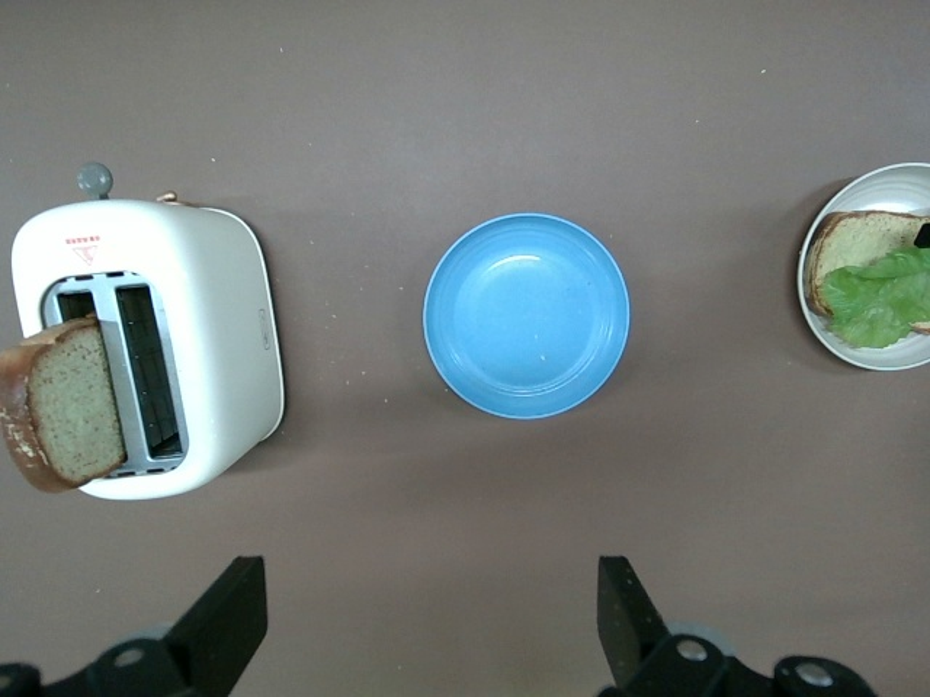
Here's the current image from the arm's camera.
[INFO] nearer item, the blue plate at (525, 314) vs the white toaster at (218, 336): the white toaster
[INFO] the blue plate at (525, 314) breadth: 0.199 metres
